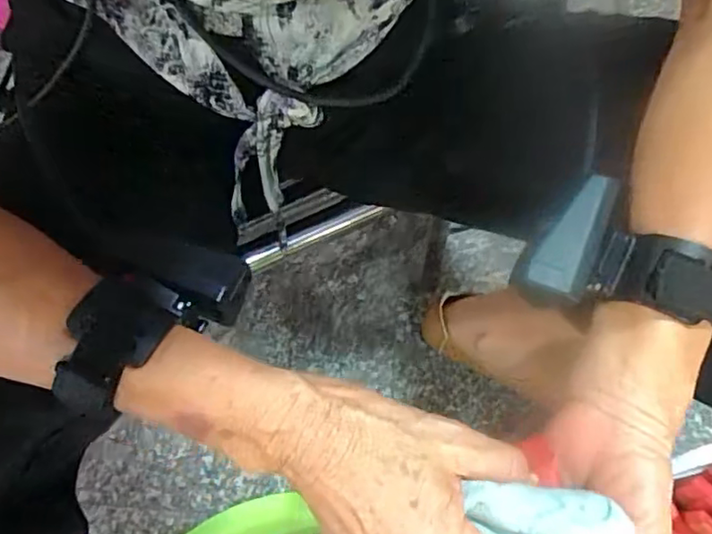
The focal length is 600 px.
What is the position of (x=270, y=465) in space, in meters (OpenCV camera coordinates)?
(-0.037, 0.086, 0.252)

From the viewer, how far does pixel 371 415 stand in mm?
244

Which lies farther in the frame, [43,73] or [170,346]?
[43,73]

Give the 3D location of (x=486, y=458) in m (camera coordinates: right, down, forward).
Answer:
(0.055, 0.082, 0.251)

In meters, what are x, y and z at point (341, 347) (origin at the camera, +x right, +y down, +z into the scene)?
(-0.017, 0.092, 0.671)

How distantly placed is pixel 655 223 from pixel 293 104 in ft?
0.66

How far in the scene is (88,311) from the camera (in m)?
0.24

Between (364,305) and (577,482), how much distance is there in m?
0.42

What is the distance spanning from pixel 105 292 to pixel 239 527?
324 millimetres

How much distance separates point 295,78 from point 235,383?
0.654ft

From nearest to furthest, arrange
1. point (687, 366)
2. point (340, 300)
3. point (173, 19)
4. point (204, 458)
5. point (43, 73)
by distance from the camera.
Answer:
point (687, 366) < point (173, 19) < point (43, 73) < point (204, 458) < point (340, 300)

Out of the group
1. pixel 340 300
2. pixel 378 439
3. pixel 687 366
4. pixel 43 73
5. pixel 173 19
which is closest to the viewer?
pixel 378 439

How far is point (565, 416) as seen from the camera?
0.29 meters

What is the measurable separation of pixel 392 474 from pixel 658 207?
0.19 m

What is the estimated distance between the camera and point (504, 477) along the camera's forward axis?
0.25m

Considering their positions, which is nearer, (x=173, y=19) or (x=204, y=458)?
(x=173, y=19)

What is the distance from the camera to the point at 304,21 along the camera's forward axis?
0.35m

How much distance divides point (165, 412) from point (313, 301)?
45.3 centimetres

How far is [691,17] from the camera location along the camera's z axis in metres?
0.32

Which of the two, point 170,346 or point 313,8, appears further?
point 313,8

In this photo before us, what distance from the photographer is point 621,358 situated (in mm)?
294

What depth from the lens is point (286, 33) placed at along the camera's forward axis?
35.3 cm

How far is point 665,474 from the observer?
0.27 metres
